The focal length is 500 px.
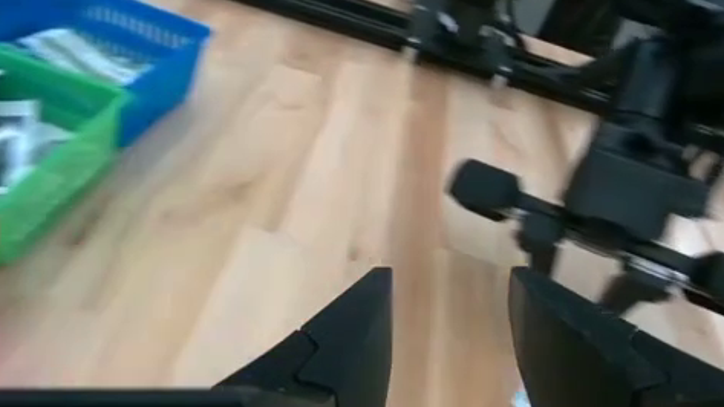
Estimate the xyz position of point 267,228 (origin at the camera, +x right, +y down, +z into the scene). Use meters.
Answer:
(-0.061, 0.016, 0.330)

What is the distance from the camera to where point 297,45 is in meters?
0.524

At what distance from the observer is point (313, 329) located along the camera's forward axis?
0.075 metres

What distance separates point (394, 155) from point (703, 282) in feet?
0.804

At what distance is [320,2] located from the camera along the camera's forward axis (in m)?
0.588

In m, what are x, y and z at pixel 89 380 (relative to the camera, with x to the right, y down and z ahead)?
(-0.125, 0.082, 0.239)

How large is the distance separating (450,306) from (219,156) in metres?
0.197

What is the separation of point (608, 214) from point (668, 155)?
0.050m

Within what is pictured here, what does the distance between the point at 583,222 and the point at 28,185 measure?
0.272m

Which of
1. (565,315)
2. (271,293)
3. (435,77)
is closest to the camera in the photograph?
(565,315)

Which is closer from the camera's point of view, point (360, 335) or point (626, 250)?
point (360, 335)

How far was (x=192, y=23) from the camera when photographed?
387 millimetres

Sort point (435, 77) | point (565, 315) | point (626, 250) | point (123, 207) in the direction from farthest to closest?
point (435, 77) → point (123, 207) → point (626, 250) → point (565, 315)

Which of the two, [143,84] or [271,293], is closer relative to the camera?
[271,293]

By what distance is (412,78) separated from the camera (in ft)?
1.735

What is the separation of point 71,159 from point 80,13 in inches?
7.63

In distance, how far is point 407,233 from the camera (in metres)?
0.355

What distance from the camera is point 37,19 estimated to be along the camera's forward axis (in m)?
0.406

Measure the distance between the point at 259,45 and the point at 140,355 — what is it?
0.346 metres

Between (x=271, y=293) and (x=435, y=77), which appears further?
(x=435, y=77)

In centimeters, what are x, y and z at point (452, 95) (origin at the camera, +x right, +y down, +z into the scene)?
(9.7, -11.5, 52.3)

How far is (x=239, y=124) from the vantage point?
405 millimetres

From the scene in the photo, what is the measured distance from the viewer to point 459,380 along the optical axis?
276mm
